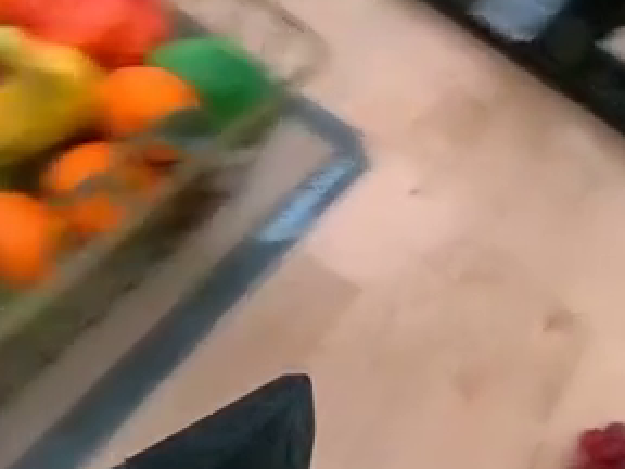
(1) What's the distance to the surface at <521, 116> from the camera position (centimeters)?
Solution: 56.3 cm
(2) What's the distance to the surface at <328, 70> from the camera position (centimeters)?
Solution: 54.5 cm
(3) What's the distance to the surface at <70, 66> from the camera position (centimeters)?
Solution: 32.5 cm
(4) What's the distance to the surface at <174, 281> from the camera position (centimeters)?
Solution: 41.4 cm
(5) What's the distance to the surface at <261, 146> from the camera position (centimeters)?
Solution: 48.7 cm
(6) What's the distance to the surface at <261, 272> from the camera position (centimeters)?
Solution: 42.8 cm
